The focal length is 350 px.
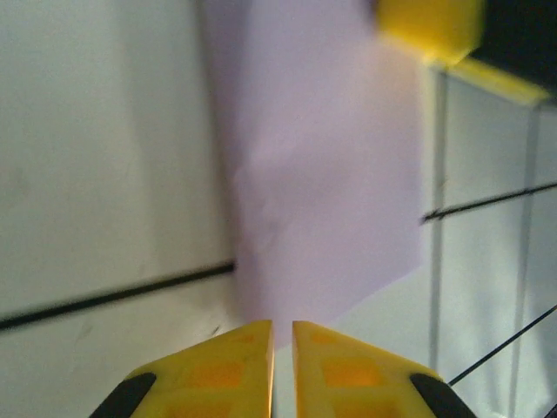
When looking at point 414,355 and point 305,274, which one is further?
point 414,355

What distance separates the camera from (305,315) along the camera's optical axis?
12.8cm

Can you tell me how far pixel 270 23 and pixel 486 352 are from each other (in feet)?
0.742

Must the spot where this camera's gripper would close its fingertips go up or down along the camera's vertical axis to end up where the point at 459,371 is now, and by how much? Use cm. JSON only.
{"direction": "down", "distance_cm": 5.9}

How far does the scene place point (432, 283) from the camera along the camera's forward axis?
17.2 cm

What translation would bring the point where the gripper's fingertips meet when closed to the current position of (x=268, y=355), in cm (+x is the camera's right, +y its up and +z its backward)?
(-0.3, 0.4, 2.1)

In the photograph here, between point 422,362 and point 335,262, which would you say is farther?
point 422,362

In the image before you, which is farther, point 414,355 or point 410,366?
point 414,355

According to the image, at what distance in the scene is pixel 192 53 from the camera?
94mm

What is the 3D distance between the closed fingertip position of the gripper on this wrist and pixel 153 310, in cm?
3.7

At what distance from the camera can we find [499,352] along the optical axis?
0.224m

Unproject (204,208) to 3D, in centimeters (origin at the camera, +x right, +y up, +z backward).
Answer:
(-2.1, 0.1, -10.1)

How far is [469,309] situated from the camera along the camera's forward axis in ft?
0.642

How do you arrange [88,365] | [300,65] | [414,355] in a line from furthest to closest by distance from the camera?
[414,355] → [300,65] → [88,365]

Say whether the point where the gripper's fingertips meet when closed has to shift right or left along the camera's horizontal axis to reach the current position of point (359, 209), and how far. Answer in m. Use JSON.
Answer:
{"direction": "right", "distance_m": 0.032}

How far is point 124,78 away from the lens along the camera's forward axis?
8.5cm

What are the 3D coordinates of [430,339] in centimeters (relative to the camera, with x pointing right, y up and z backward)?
(7.9, -6.6, -17.7)

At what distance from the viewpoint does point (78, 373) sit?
0.088 meters

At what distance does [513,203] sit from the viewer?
0.210 m

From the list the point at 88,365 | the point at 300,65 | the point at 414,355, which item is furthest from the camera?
the point at 414,355

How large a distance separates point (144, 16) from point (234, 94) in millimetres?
30

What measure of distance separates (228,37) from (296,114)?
1.25 inches

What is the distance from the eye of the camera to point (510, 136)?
197mm

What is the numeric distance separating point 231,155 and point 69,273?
0.174 feet

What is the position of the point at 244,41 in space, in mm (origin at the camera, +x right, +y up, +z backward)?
(-10, 50, -101)

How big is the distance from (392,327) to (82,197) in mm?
137

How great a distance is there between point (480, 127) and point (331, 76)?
105 mm
